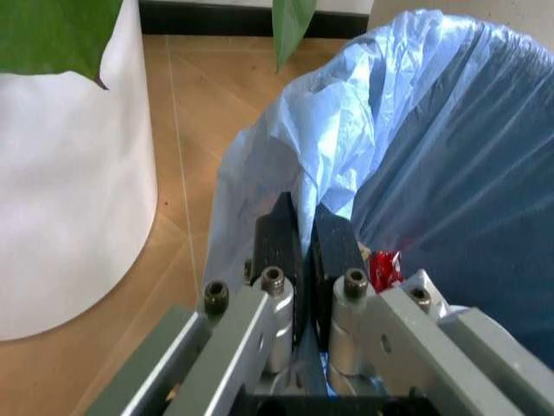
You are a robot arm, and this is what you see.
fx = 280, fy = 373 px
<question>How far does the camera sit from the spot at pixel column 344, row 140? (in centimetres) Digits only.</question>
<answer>12.1</answer>
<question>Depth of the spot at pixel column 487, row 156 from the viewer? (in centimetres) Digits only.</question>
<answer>18.3</answer>
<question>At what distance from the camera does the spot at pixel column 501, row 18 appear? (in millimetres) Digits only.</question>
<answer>347</answer>
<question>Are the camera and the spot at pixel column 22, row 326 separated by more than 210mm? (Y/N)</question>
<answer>Y</answer>
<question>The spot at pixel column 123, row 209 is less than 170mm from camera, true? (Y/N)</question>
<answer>N</answer>
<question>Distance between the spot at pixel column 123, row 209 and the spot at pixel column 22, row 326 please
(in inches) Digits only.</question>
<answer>6.2</answer>
